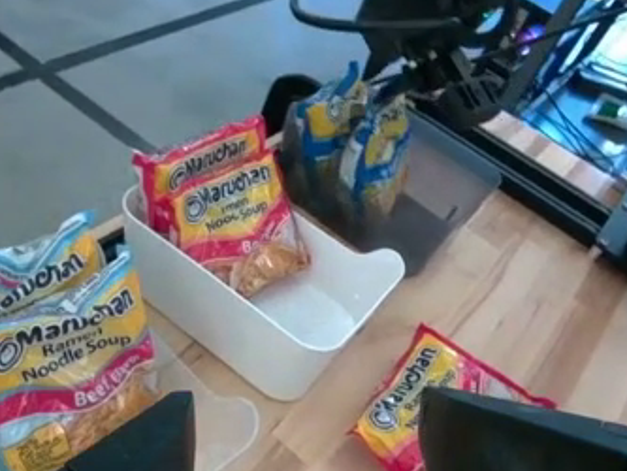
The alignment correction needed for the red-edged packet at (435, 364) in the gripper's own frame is 13.5 cm right and 14.8 cm down.
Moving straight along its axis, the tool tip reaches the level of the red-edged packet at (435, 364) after 34.4 cm.
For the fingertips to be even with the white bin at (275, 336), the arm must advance 28.7 cm.
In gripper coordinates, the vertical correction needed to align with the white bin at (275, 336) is 10.1 cm down.
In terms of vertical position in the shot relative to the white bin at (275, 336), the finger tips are further down.
